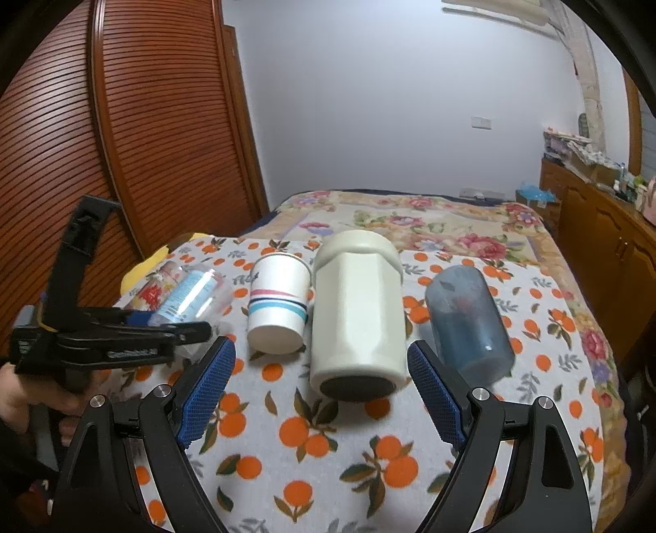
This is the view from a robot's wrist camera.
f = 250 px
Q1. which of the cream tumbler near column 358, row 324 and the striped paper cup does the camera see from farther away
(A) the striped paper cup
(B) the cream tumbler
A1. (A) the striped paper cup

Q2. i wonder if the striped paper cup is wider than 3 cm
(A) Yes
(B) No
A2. (A) Yes

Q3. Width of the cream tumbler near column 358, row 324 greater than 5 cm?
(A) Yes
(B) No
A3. (A) Yes

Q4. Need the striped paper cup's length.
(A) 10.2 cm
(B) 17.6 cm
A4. (A) 10.2 cm

